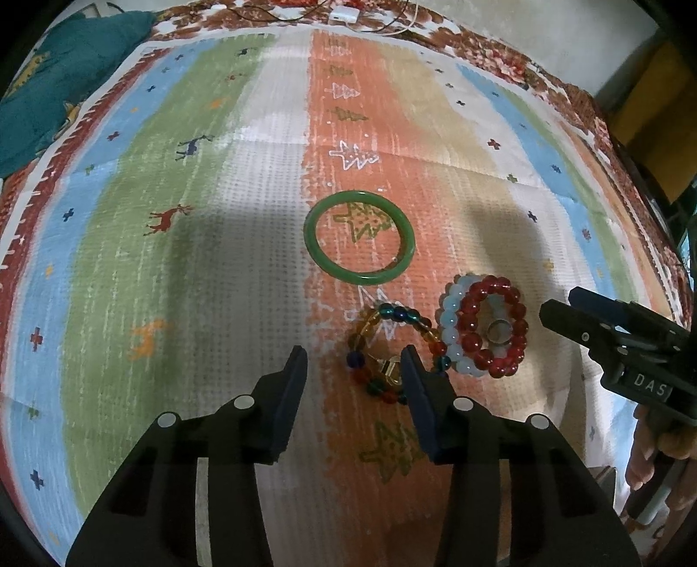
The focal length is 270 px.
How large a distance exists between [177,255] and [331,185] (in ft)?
0.394

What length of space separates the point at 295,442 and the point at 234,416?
66mm

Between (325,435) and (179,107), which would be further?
(179,107)

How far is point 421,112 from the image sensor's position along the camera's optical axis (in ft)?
0.885

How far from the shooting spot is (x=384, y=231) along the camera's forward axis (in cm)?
18.3

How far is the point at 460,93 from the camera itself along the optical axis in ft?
1.090

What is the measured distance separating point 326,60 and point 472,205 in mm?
302

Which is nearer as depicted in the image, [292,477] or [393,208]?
[292,477]

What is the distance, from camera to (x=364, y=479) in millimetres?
119

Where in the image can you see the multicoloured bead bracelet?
(394,349)

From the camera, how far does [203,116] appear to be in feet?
0.641

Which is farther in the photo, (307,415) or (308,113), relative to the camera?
(308,113)

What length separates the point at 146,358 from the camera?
0.115m

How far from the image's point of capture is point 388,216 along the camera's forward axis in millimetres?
190

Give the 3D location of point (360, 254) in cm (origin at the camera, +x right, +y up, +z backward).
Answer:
(0.4, 2.2, -17.2)

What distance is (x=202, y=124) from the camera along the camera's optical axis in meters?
0.191

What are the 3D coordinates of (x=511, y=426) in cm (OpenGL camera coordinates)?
(5.0, -4.4, -6.7)

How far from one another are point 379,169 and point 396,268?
9.3 centimetres
